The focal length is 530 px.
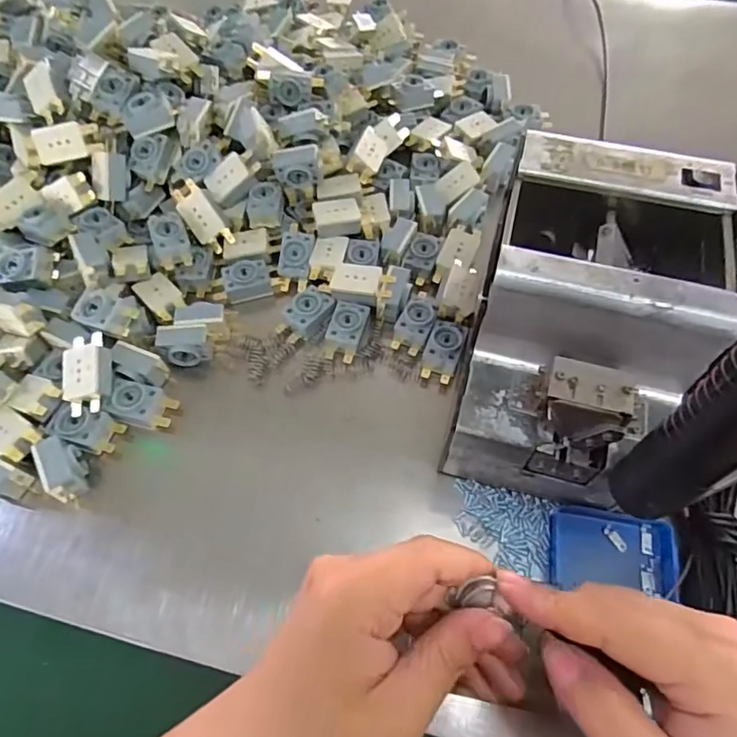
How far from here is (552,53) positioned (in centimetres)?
64.1

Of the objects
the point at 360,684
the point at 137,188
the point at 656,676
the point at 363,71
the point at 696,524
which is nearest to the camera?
the point at 656,676

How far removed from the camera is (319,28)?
0.562 metres

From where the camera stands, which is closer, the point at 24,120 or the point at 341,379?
the point at 341,379

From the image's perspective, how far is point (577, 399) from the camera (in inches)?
11.02

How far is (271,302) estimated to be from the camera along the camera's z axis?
0.448 metres

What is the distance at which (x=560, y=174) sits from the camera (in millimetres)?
306

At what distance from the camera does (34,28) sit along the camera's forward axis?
1.719 ft

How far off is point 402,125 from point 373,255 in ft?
0.497

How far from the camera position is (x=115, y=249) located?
1.433ft

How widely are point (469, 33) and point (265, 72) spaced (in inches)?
13.78

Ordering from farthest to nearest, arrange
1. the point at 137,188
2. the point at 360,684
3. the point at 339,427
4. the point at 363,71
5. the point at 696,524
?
the point at 363,71, the point at 137,188, the point at 339,427, the point at 696,524, the point at 360,684

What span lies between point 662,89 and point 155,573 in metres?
0.685

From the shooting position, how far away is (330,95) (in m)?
0.494

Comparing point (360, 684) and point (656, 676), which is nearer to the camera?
point (656, 676)

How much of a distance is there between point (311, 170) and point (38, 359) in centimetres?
25.8

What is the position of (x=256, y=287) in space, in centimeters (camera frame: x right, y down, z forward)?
(-9.2, -6.6, 43.7)

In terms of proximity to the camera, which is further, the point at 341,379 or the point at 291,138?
the point at 291,138

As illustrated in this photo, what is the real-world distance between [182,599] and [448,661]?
0.635ft

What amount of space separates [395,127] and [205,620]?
17.20 inches

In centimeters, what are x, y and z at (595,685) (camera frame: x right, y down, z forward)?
(8.3, 11.6, 19.6)

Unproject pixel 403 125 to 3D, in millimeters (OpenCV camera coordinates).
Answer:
(33, -231, 508)

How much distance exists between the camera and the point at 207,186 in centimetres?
45.3
